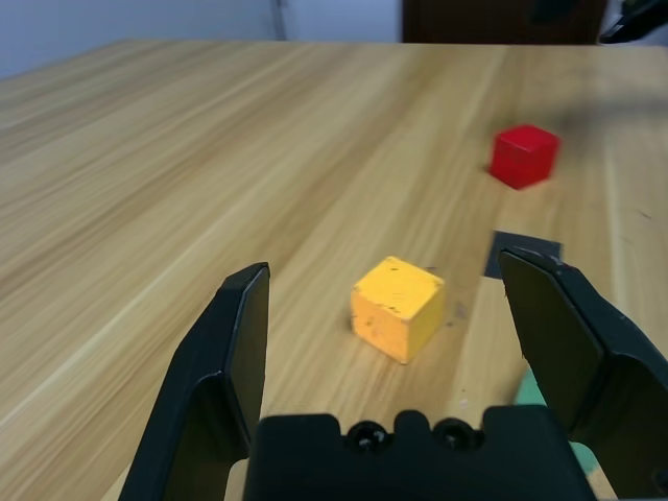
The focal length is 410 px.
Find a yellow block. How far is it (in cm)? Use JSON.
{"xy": [397, 306], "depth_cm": 21.9}
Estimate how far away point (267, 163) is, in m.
0.444
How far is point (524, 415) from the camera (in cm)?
6.1
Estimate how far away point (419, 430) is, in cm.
6.0
